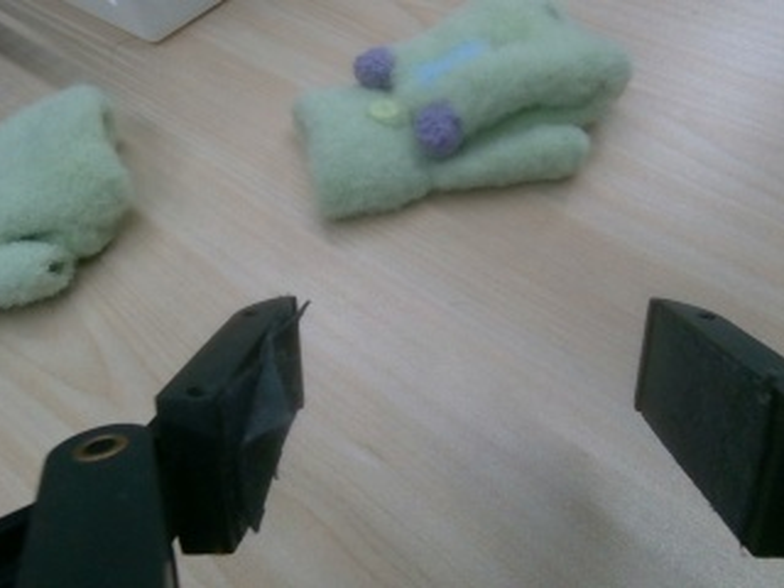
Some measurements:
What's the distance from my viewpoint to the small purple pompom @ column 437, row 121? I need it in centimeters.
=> 16.3 cm
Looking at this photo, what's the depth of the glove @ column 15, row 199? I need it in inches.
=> 6.3 in
